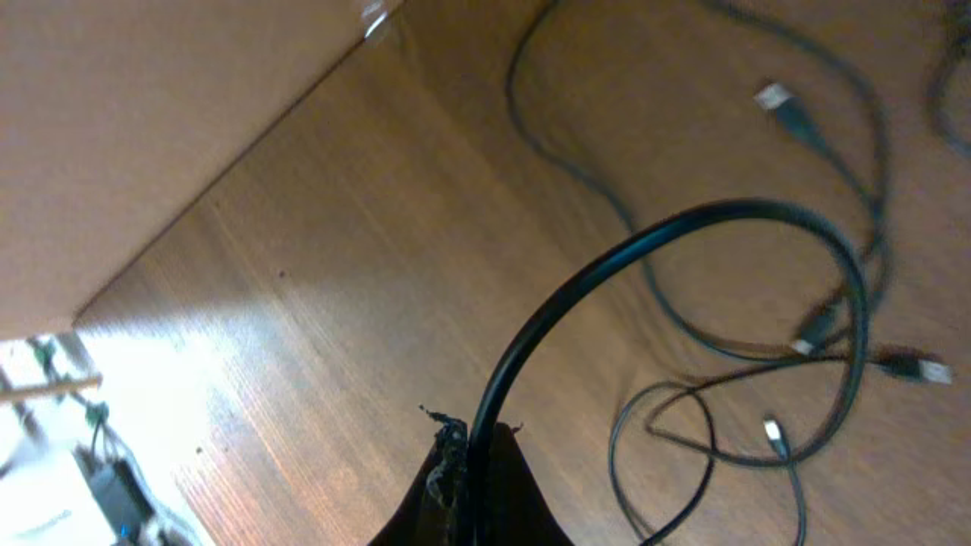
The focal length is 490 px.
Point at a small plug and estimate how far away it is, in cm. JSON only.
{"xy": [777, 100], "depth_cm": 33.4}
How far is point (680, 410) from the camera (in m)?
0.346
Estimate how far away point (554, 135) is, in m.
0.362
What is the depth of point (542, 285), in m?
0.364
